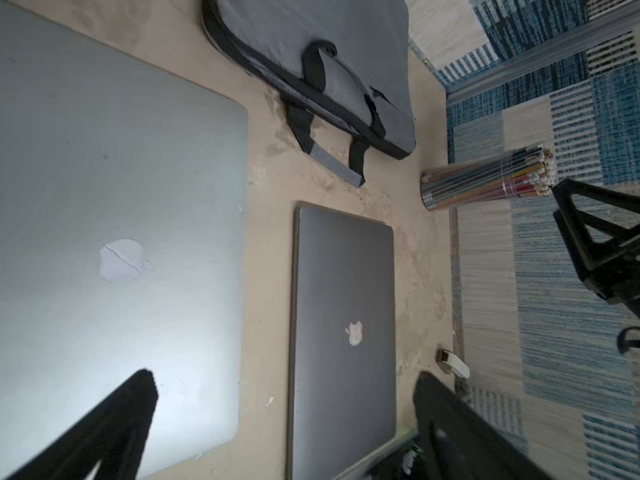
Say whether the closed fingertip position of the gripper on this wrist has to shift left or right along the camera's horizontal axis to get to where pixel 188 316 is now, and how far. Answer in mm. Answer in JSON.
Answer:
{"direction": "left", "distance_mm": 102}

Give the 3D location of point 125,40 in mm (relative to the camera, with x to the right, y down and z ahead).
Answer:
(-165, -158, 205)

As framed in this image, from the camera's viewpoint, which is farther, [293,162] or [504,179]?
[504,179]

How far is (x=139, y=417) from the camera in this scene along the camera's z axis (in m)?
0.076

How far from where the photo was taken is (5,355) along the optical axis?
14.3 cm

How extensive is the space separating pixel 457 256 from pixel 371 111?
0.490 m

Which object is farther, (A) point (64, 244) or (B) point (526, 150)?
(B) point (526, 150)

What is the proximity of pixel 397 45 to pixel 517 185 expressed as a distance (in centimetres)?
29.9

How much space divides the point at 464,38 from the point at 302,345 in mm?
697

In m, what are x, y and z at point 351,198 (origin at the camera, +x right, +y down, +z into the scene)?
(0.043, -0.058, 0.403)

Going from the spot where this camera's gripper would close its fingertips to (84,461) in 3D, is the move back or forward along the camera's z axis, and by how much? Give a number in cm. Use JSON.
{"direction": "back", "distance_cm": 4.2}

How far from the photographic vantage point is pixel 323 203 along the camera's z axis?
0.362 m

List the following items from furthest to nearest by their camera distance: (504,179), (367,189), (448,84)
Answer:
(448,84) → (504,179) → (367,189)

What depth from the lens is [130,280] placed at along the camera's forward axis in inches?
7.38

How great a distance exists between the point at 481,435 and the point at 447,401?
1.1 centimetres

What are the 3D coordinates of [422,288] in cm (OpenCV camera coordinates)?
(19.4, 8.7, 55.0)

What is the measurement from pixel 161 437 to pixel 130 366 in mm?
59

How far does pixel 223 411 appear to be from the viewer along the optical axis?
234mm

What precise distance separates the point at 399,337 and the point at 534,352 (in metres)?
0.347

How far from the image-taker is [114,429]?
0.063 meters

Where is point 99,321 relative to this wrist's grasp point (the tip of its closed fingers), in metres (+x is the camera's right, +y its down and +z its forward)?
(-0.144, 0.005, 0.078)

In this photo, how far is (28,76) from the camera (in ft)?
0.498

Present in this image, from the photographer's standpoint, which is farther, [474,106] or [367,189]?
[474,106]

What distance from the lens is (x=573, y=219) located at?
27.7 centimetres

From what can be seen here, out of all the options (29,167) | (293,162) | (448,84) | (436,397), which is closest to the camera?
(436,397)

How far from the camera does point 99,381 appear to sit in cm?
17.4

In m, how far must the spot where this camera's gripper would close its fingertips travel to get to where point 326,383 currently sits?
0.262
